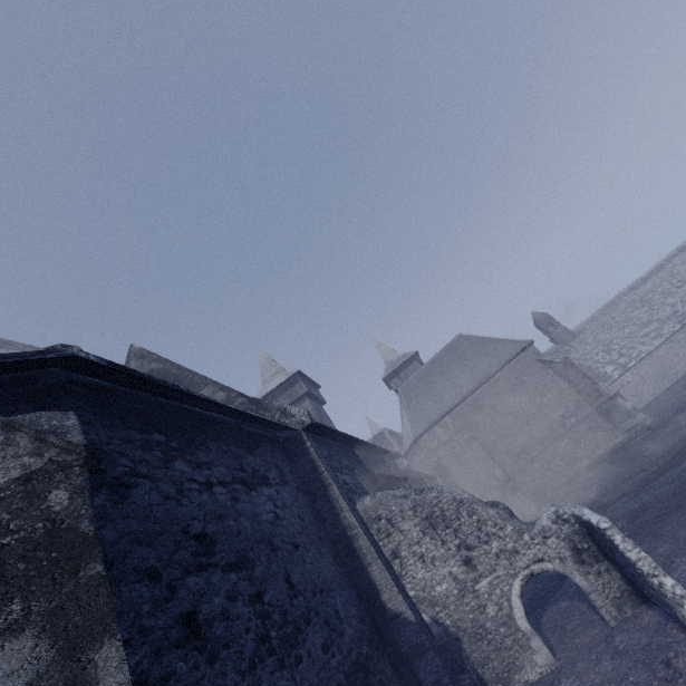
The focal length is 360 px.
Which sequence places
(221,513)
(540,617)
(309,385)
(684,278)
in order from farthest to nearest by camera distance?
(684,278) > (309,385) > (540,617) > (221,513)

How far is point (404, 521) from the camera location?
8.61 meters

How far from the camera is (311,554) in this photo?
7.11m

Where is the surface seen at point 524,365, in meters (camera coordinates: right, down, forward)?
(11.87, 1.51, 23.10)

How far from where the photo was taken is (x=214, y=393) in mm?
11142

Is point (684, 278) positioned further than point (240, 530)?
Yes

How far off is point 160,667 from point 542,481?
75.2 ft

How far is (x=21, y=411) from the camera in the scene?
420 cm

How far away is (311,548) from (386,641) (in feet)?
8.59

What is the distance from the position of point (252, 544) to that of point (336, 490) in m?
3.51

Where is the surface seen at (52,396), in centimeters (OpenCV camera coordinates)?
(-357, 67, 445)

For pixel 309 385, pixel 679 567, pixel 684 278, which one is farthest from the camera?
pixel 684 278

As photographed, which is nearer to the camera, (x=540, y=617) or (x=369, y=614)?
(x=369, y=614)

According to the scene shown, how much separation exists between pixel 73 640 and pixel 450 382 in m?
26.1

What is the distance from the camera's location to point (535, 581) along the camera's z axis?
1150 cm

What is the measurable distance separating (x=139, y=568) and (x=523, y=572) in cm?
740

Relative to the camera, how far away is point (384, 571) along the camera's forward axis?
7959 millimetres

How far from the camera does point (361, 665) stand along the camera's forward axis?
6.10m

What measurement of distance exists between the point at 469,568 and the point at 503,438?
16.6 meters

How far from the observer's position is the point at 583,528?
285 inches

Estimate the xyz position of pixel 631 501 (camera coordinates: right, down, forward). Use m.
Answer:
(9.66, 5.32, 11.79)

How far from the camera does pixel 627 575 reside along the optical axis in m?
6.66
